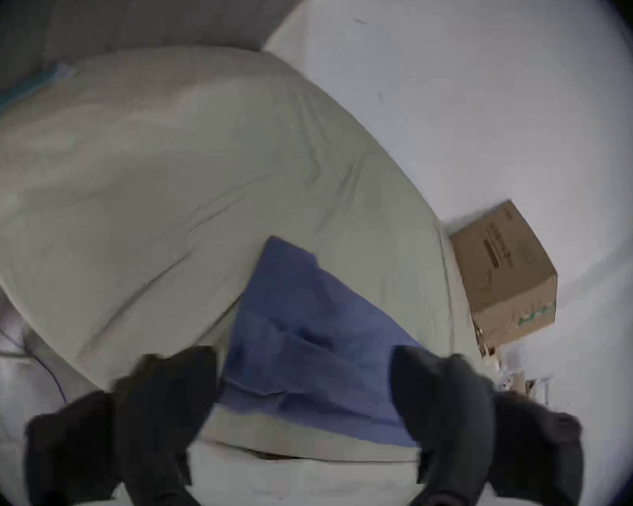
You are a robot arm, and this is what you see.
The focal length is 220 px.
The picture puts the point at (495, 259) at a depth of 0.95m.
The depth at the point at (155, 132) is 0.19m.
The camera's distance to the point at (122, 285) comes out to 0.11m.
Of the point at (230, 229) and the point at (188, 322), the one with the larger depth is the point at (230, 229).
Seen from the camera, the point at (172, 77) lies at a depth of 0.24m.
